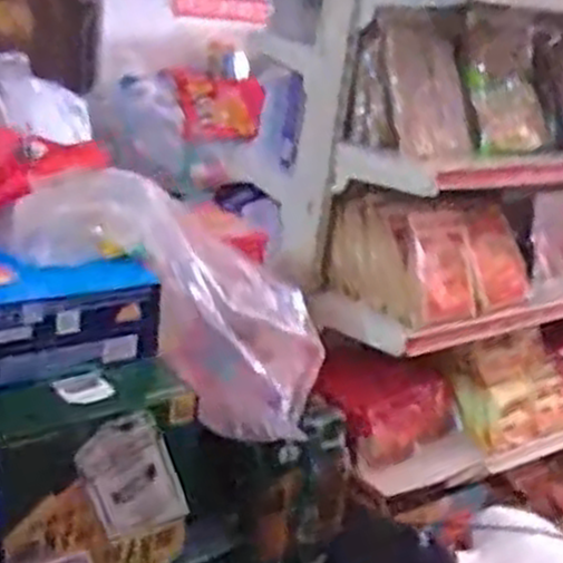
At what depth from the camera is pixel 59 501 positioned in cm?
112.1

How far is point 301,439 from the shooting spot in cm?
150.7

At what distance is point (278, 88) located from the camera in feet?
6.089

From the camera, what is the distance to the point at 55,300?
1.134 m

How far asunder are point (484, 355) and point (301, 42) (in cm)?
81.2

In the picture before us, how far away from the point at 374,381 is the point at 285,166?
1.870ft

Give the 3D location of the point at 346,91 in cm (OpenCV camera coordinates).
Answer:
(12.9, -37.1, 171.8)

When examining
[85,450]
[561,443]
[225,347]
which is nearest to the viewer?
[85,450]

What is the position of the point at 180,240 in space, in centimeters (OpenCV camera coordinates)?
(-14.9, -6.1, 133.7)

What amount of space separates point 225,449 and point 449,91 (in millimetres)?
870

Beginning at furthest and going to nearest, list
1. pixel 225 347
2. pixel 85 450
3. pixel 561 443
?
pixel 561 443 > pixel 225 347 > pixel 85 450

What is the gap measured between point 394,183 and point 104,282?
0.692m

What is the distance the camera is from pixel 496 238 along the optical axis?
1769 millimetres

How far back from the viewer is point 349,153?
5.716 ft

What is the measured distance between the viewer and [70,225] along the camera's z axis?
1.265m

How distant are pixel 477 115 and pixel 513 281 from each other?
375 millimetres

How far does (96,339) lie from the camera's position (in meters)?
1.197

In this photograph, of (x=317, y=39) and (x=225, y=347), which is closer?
(x=225, y=347)

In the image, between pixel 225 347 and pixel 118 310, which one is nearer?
pixel 118 310

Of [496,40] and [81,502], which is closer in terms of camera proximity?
[81,502]

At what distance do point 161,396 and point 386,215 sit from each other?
741 mm

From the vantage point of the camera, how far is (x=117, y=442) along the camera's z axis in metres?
1.152

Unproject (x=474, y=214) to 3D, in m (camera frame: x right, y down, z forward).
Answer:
(0.394, -0.137, 1.752)
